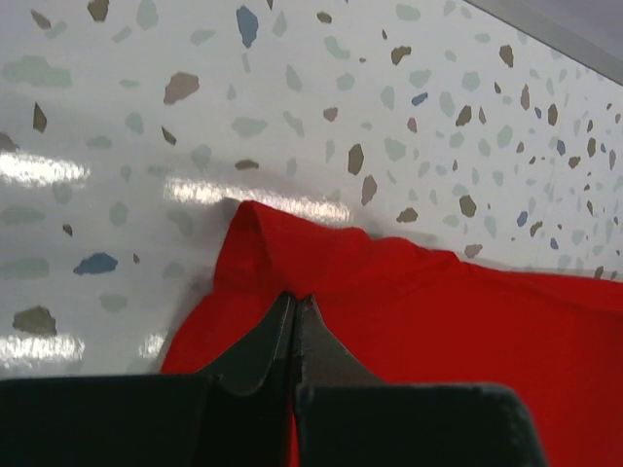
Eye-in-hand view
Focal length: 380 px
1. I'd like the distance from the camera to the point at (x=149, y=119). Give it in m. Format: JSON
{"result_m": 0.197}
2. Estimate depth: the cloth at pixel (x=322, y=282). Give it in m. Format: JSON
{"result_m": 0.239}
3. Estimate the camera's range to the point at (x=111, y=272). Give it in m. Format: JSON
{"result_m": 0.198}
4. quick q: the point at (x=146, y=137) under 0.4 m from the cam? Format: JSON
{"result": true}
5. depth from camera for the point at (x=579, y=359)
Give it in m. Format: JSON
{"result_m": 0.398}
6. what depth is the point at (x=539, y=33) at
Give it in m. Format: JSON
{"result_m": 0.323}
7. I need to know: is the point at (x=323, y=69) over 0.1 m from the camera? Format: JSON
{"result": true}
